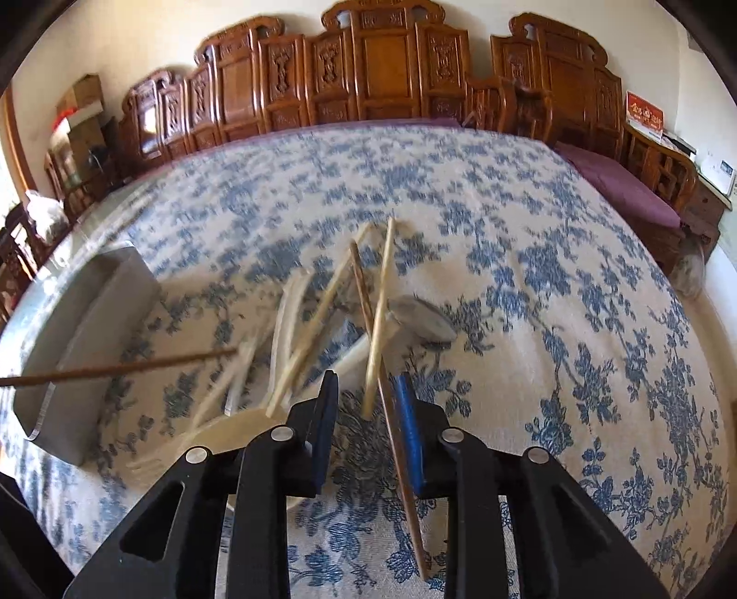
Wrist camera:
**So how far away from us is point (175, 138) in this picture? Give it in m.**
1.091m

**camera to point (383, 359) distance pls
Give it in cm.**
16.3cm

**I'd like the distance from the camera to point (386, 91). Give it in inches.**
35.8in

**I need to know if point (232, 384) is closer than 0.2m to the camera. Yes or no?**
yes

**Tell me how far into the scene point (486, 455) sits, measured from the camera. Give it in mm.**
67mm

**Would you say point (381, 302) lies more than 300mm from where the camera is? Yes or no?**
no

